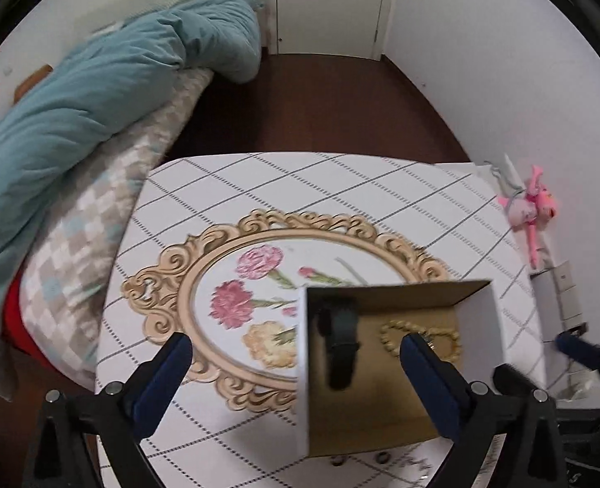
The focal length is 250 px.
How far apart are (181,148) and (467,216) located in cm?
111.9

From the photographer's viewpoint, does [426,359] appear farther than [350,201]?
No

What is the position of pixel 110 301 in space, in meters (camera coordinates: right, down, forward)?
(-0.220, 0.062, 0.227)

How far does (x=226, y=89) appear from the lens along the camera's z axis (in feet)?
4.244

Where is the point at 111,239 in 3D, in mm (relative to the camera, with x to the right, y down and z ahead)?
(-257, -11, 277)

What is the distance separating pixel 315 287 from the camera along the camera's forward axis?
17.6 cm

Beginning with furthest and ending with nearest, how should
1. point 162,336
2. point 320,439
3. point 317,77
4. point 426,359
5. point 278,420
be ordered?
point 317,77 → point 162,336 → point 278,420 → point 320,439 → point 426,359

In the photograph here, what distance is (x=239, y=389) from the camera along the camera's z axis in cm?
19.6

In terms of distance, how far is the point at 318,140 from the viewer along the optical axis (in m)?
1.049

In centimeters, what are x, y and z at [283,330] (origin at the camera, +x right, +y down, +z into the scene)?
(-1.5, 8.0, 22.6)

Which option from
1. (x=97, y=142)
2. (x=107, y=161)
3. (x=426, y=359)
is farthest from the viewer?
(x=107, y=161)

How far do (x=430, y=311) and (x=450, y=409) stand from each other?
7.78 inches

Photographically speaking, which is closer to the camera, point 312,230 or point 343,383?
point 343,383

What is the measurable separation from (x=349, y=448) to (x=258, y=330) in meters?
0.134

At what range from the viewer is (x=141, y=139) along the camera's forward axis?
354mm

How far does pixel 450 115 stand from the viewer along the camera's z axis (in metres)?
1.032

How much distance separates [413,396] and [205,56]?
0.816 m

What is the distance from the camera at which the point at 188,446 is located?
0.162 metres

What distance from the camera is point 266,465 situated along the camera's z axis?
0.525 ft

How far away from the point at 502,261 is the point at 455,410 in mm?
323

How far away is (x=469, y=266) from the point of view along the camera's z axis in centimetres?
26.7

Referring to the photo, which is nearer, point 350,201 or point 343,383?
point 343,383

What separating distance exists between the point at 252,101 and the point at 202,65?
69.9cm
